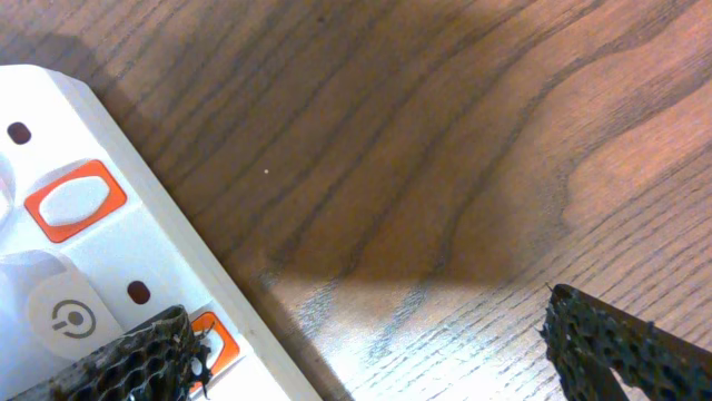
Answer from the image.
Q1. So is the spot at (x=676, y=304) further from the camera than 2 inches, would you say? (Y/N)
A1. Y

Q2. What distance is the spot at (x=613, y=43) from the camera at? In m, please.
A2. 0.111 meters

